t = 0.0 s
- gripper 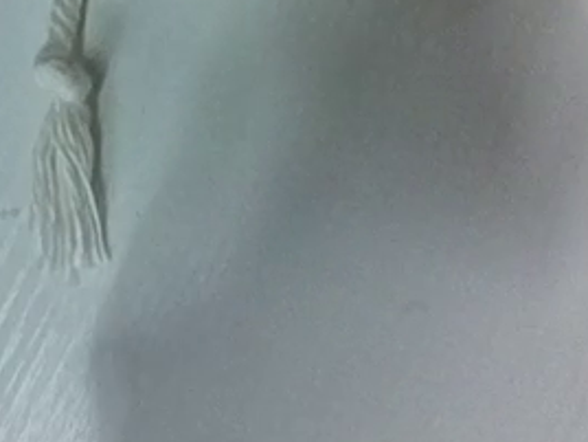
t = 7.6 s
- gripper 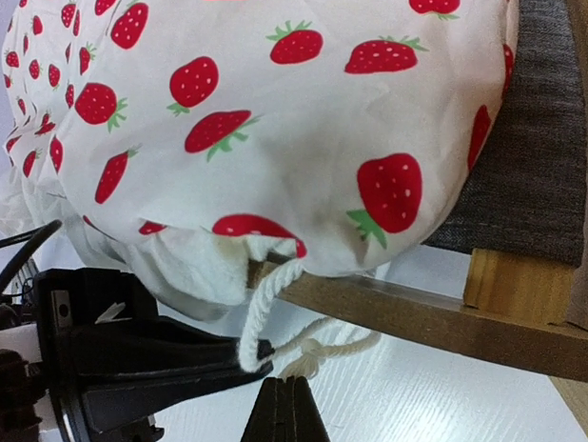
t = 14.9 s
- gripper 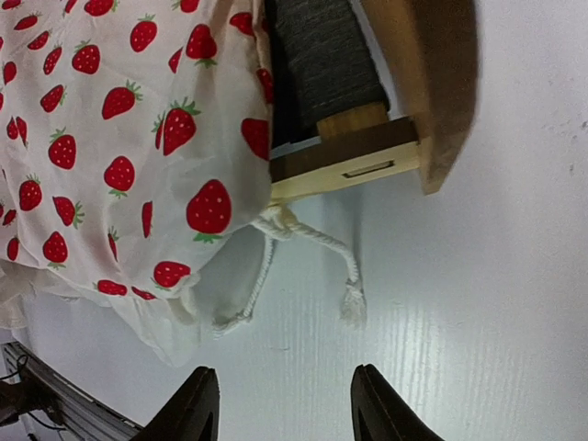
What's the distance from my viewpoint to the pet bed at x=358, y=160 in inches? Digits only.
4.3
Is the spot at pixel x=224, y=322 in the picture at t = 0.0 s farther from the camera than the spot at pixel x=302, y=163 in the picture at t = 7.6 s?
yes
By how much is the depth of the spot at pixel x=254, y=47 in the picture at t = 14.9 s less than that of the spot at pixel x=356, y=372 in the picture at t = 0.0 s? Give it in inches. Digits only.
0.9
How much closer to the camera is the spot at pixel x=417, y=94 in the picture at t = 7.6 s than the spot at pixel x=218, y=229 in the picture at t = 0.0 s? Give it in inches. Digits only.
2.5
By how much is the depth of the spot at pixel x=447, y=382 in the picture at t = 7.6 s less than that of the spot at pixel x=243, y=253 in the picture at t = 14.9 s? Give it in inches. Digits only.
3.9
